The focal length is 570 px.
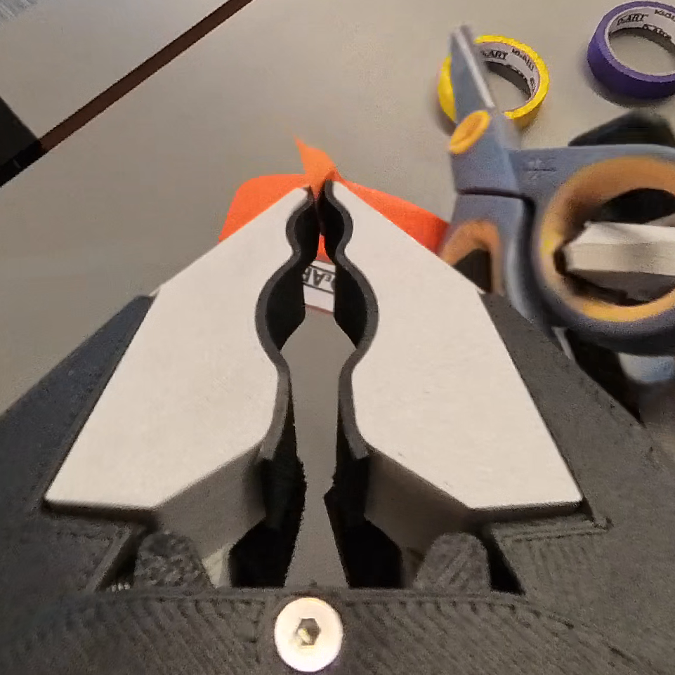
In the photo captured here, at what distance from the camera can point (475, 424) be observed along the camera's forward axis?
0.077m

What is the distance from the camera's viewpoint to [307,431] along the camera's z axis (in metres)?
0.448

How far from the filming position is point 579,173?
0.433ft

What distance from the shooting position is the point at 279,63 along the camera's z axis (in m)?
0.530

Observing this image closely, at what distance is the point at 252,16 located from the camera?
0.547 metres

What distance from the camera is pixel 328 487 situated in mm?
438

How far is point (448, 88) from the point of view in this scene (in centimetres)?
48.4

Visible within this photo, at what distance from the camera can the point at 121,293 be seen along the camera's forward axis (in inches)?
18.94

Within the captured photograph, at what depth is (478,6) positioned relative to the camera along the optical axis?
0.534 metres
